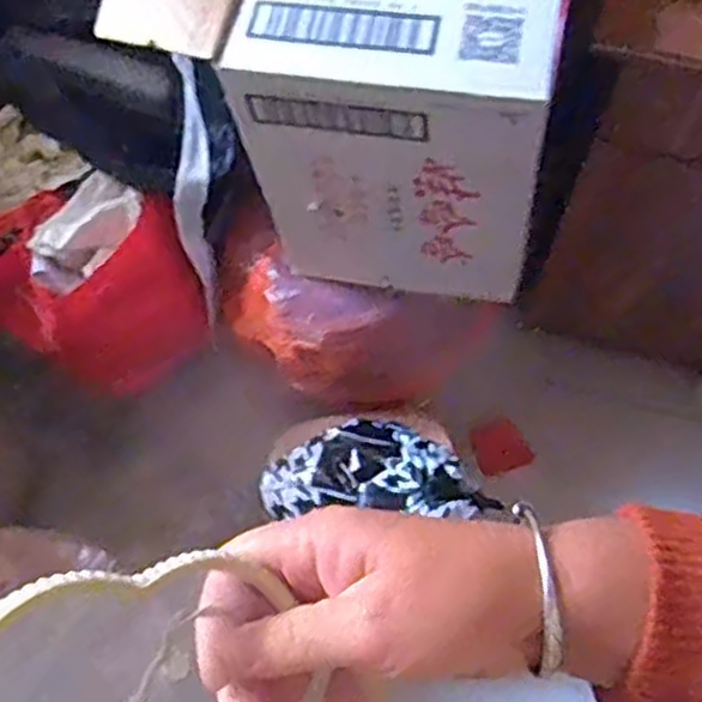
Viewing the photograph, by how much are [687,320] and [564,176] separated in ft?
0.98

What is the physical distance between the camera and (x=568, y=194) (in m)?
1.05

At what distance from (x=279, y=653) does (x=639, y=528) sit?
137mm

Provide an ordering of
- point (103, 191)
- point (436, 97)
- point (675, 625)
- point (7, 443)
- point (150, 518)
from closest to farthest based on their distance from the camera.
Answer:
point (675, 625) → point (436, 97) → point (103, 191) → point (7, 443) → point (150, 518)

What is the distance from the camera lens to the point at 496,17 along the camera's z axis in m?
0.64

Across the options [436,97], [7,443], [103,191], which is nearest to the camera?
[436,97]

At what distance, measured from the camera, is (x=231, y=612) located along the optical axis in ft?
1.03

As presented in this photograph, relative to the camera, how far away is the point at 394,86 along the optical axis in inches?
24.14

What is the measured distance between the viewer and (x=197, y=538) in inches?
48.62

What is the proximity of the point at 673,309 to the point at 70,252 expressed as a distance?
2.574 feet

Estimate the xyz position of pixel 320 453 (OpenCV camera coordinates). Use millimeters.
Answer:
(-36, 122, 1012)

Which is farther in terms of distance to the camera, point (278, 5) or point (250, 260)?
point (250, 260)

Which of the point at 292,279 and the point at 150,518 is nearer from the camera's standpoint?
the point at 292,279

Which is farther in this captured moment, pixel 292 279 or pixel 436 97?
pixel 292 279

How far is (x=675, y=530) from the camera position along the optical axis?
305 millimetres

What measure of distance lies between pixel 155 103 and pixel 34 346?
0.36m

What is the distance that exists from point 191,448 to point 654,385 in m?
0.69

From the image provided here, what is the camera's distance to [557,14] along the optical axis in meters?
0.63

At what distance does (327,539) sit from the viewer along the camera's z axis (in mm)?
311

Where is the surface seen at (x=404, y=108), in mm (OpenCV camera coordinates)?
(41, -188, 643)

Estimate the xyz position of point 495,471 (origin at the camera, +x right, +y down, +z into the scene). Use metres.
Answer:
(0.223, 0.184, 1.295)

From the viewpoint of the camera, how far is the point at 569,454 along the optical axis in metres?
1.30

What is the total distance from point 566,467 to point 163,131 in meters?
0.78
